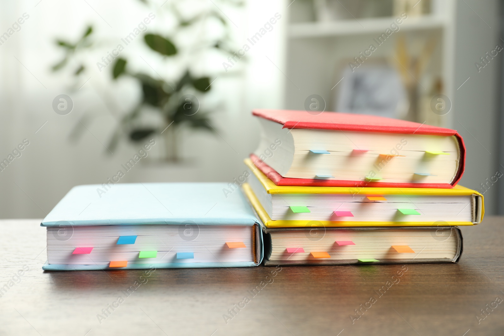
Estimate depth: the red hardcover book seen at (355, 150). 0.447 m.
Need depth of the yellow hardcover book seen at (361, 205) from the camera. 0.452 m.
